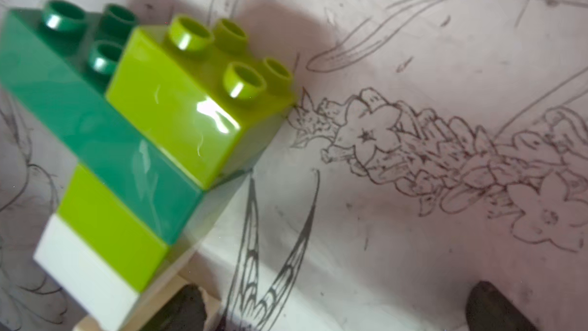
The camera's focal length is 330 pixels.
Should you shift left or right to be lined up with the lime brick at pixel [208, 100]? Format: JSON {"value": "left"}
